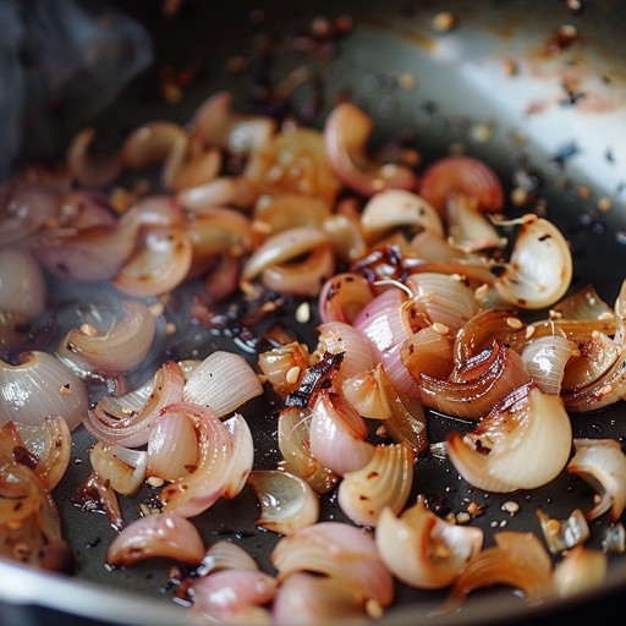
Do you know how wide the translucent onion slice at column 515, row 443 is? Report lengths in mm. roughly 24 mm
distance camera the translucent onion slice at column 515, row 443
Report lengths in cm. roughly 39.1 cm
